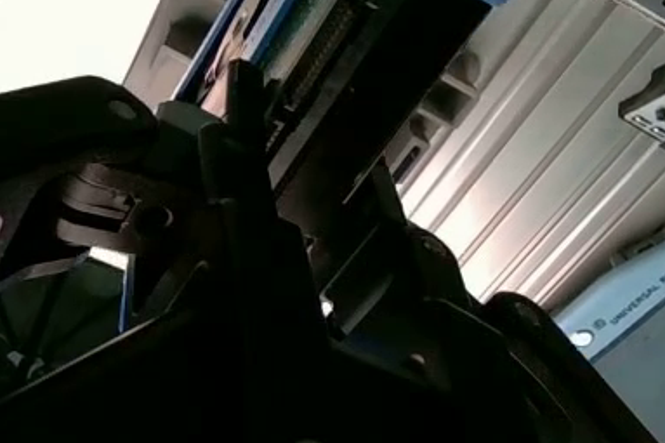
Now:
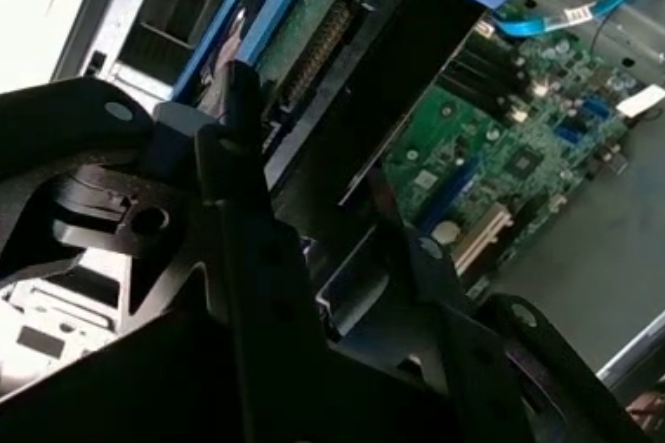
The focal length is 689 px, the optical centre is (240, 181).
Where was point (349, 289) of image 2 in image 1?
moved
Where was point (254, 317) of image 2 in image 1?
on the gripper
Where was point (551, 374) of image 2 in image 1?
on the gripper
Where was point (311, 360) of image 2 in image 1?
on the gripper
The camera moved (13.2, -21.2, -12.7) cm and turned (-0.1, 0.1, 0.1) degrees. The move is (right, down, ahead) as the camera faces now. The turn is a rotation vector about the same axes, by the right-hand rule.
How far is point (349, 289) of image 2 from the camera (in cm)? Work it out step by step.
In image 1: it moved, so can't triangulate
Depth by eye ≈ 12.9 cm
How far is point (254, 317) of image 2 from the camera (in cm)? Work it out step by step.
In image 1: it moves with the camera, so can't triangulate
Depth by eye ≈ 8.2 cm
